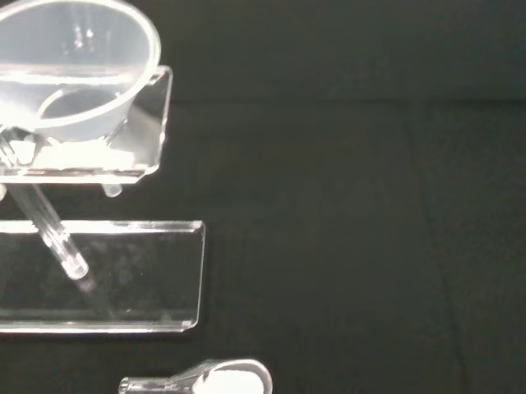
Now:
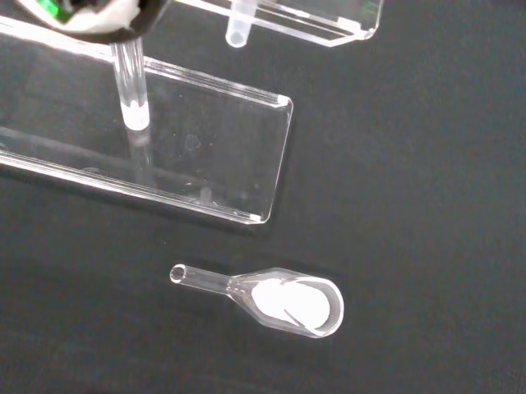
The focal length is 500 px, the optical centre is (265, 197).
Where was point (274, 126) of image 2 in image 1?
[192, 246]
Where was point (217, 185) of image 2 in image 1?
[151, 305]
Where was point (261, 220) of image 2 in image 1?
[192, 324]
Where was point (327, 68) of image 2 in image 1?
[227, 191]
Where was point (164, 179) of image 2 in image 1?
[106, 312]
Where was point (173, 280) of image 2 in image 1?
[120, 392]
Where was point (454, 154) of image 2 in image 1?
[345, 229]
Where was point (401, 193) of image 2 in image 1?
[306, 271]
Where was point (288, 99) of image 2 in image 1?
[201, 222]
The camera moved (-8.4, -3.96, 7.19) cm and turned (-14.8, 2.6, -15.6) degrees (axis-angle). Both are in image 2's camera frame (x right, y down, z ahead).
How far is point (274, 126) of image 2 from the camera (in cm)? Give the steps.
Match in image 1: (192, 246)
Lens distortion: small
Without the rotation = (192, 246) rotated by (14.8, -2.6, 15.6) degrees = (175, 92)
Parallax in x = 175 - 274 = -99 px
Pixels from centre = 175 - 265 = -90 px
Depth = (focal length × move right - pixels from centre × move ahead) / parallax = (500 × (-8.4) - (-90) × 7.19) / (-99) = (-4200 - (-647.1)) / (-99) = -3552.9 / (-99) = 35.9 cm
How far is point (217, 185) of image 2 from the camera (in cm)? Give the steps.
Match in image 1: (151, 305)
Lens distortion: small
Without the rotation = (151, 305) rotated by (14.8, -2.6, 15.6) degrees = (121, 139)
Parallax in x = 121 - 217 = -96 px
Pixels from centre = 121 - 265 = -144 px
Depth = (focal length × move right - pixels from centre × move ahead) / parallax = (500 × (-8.4) - (-144) × 7.19) / (-96) = (-4200 - (-1035.36)) / (-96) = -3164.64 / (-96) = 33.0 cm
